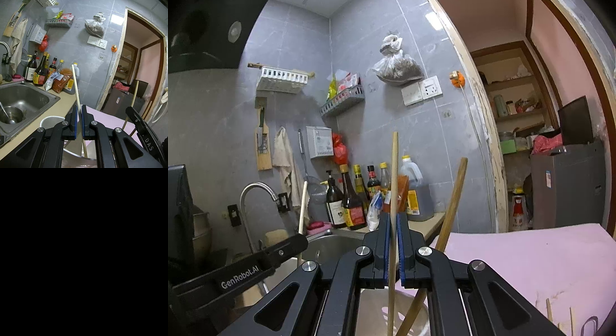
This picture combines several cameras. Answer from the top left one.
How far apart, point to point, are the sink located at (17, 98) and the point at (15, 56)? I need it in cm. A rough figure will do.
30 cm

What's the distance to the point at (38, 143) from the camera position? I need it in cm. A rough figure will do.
4 cm

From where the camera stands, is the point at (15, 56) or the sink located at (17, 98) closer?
the point at (15, 56)

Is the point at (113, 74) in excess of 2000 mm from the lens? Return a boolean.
false

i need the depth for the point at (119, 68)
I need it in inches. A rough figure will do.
74 in

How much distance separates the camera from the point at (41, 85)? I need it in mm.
546 mm

